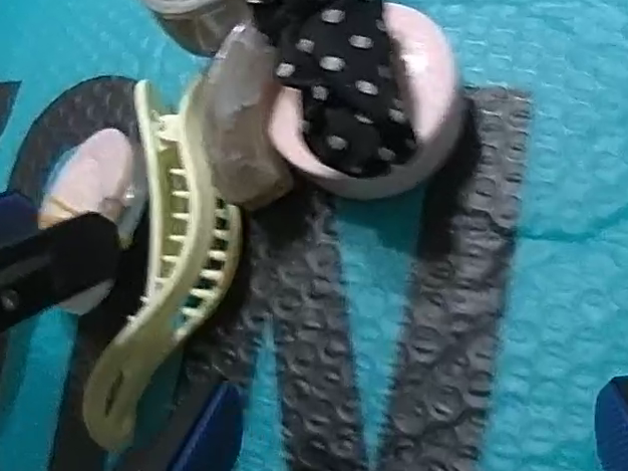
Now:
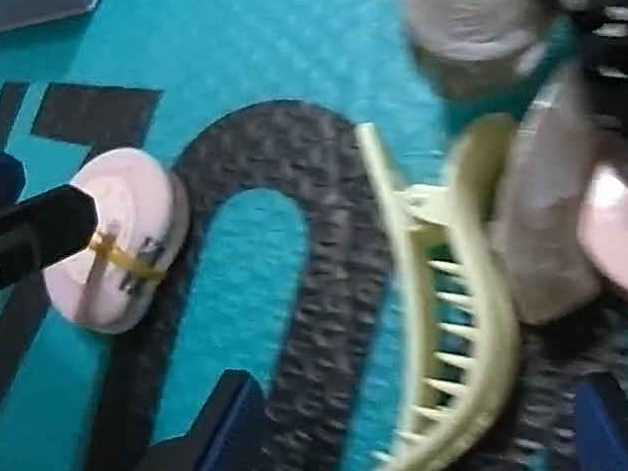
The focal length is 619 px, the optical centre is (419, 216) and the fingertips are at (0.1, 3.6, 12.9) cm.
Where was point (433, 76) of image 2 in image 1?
[177, 34]
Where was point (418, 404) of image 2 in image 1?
[157, 275]
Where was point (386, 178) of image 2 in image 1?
[147, 115]
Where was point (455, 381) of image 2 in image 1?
[176, 254]
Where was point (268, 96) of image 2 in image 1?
[91, 75]
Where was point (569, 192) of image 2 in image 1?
[252, 101]
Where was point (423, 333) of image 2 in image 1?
[161, 223]
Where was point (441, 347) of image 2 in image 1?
[171, 231]
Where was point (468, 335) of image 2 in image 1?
[186, 219]
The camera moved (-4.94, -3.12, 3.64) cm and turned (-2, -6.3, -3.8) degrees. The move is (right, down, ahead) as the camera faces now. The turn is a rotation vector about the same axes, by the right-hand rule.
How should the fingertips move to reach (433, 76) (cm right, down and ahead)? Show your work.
Same point in image 1: (177, 34)
Lens distortion: too large to triangulate
Estimated depth ≈ 11.7 cm
Right of the camera = (x − centre x) × depth / focal length = (433 − 419) × 11.7 / 619 = 0.3 cm
Down from the camera = (y − centre y) × depth / focal length = (76 − 216) × 11.7 / 619 = -2.6 cm
Offset = (right, down, depth) − fingertips = (0.3, -2.6, 11.7) − (0.1, 3.6, 12.9) = (0.2, -6.2, -1.2) cm
Would closing now pinch that exact spot? no
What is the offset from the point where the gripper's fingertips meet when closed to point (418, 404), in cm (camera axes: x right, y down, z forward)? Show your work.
Same point in image 1: (157, 275)
Lens distortion: too large to triangulate
Estimated depth ≈ 11.8 cm
Right of the camera = (x − centre x) × depth / focal length = (418 − 419) × 11.8 / 619 = 0.0 cm
Down from the camera = (y − centre y) × depth / focal length = (404 − 216) × 11.8 / 619 = 3.6 cm
Offset = (right, down, depth) − fingertips = (0.0, 3.6, 11.8) − (0.1, 3.6, 12.9) = (-0.1, 0.0, -1.1) cm
Would closing now pinch that exact spot? yes
